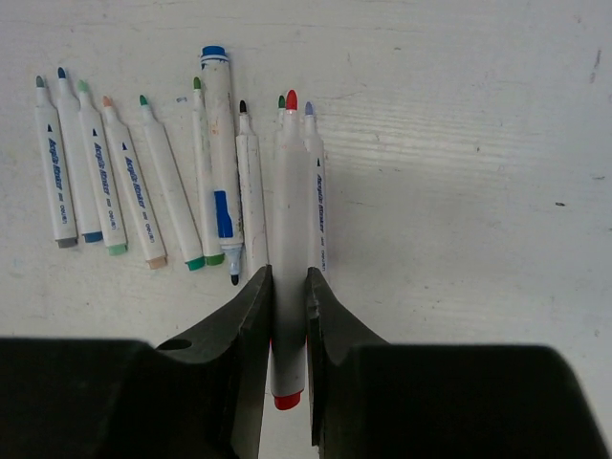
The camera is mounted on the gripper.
The point at x=168, y=266 from the blue cap at x=215, y=52, distance?
a) 13.6 centimeters
b) 6.5 centimeters
a)
Please tell me the depth of the blue cap at x=215, y=52 as seen from the camera.
a) 38.9 centimeters
b) 20.7 centimeters
b)
Give me the depth of the point at x=34, y=107.
a) 43.5 centimeters
b) 24.9 centimeters
b)
Estimate the camera's range to the point at x=232, y=261.
a) 22.7 centimeters
b) 14.6 centimeters
c) 55.1 centimeters
d) 35.4 centimeters
a)
